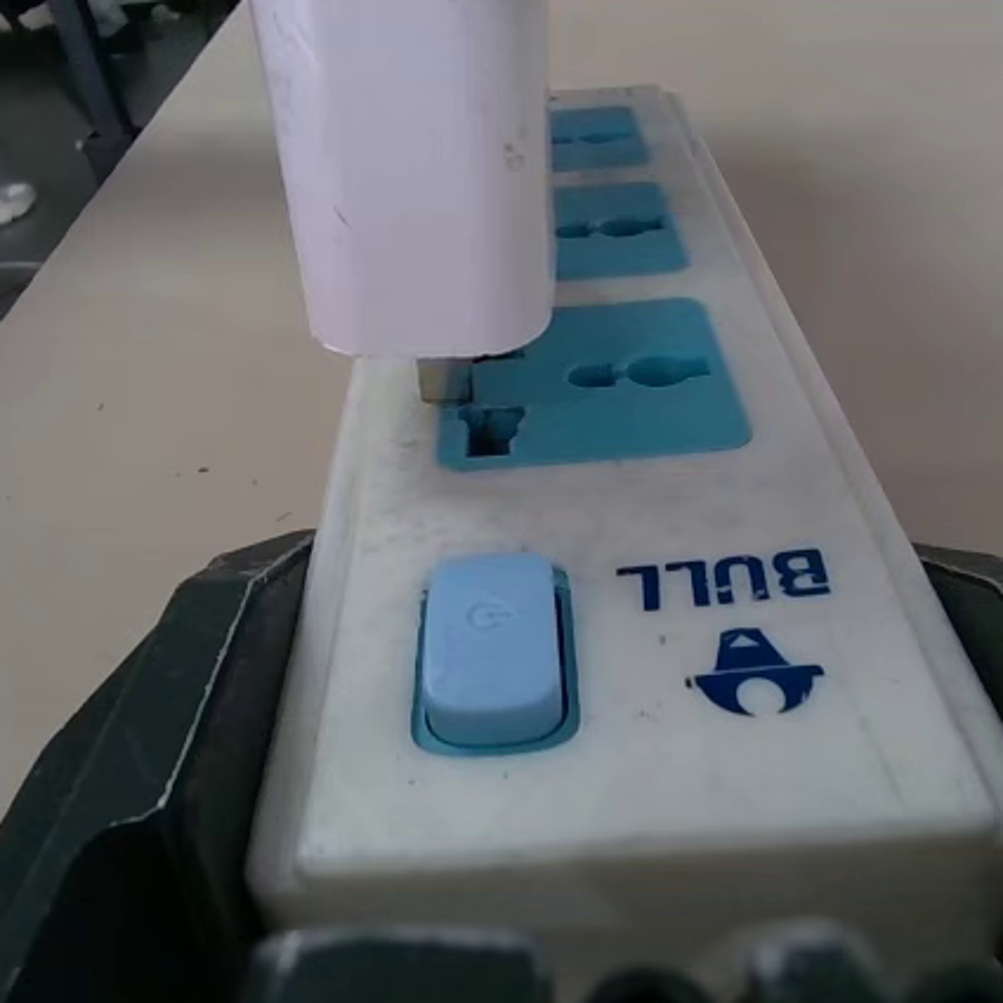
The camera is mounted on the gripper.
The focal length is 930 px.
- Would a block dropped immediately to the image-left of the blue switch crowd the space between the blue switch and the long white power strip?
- no
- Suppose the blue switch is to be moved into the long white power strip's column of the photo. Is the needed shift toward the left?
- no
